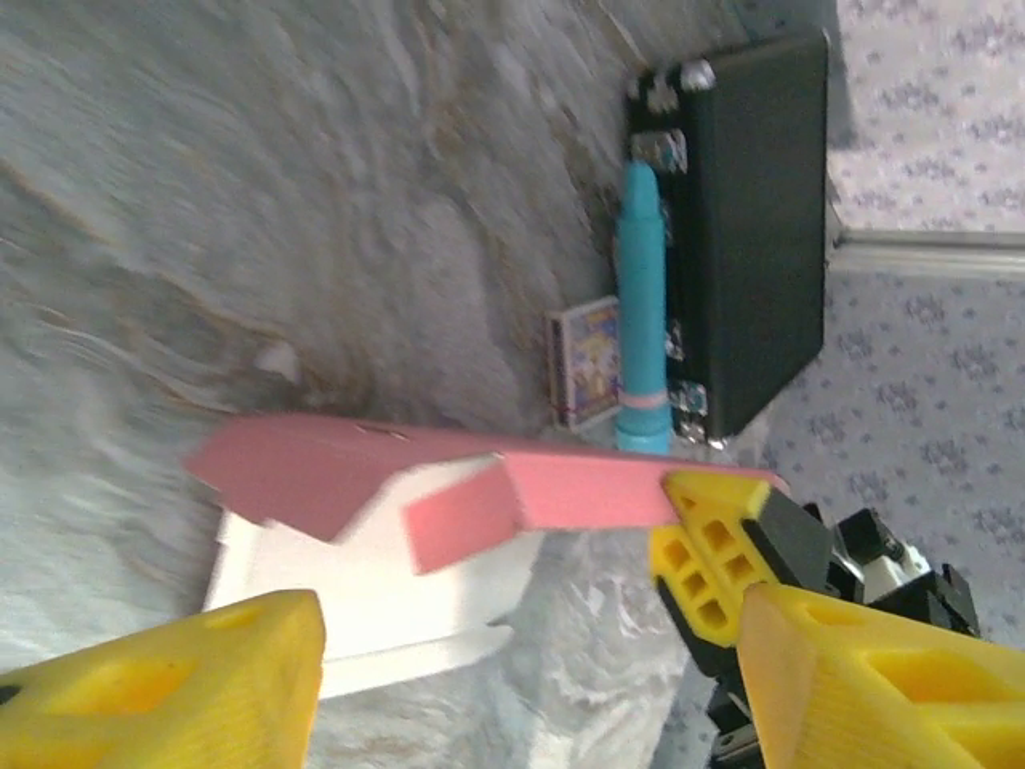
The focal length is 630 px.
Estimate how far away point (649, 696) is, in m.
0.661
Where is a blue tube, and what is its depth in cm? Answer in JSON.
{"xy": [646, 417], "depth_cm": 48.2}
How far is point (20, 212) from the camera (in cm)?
23.0
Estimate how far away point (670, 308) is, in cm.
49.0
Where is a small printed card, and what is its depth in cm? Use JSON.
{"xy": [582, 332], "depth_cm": 43.8}
